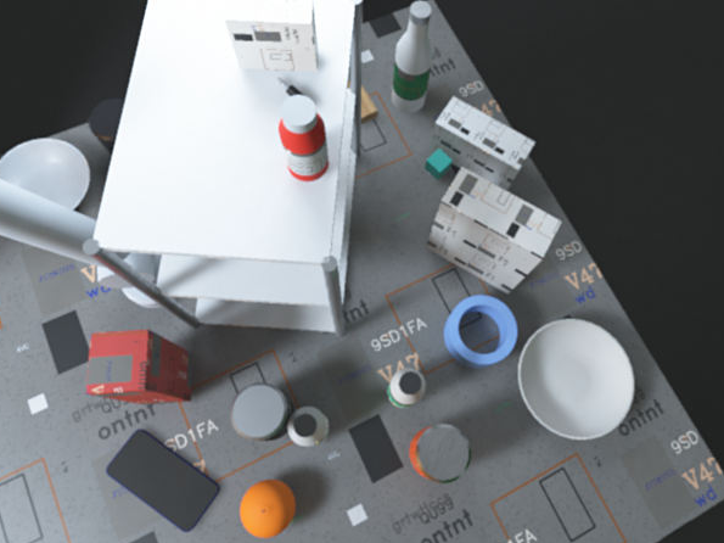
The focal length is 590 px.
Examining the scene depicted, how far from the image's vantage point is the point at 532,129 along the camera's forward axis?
6.506ft

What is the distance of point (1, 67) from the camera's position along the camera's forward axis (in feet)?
6.663

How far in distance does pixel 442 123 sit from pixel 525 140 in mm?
136

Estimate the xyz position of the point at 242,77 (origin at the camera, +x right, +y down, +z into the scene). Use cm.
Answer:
(-12.6, -20.7, 63.0)

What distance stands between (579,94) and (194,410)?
1.735 metres

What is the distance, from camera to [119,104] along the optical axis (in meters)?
0.918

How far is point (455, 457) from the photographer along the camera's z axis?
776 mm

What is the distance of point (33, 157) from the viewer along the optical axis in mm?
997

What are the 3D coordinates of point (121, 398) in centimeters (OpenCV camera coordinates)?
(-30.7, 16.2, 79.2)

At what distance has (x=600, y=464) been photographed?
0.877 metres

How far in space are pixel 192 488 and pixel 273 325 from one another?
0.824ft

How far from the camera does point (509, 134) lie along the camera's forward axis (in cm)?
92.6

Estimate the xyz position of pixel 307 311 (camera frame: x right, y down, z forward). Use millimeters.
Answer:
(-84, 61, 932)

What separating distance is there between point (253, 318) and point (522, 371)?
0.421m

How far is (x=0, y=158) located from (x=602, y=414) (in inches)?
41.24

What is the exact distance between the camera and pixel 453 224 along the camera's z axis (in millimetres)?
828

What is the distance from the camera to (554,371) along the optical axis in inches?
35.88
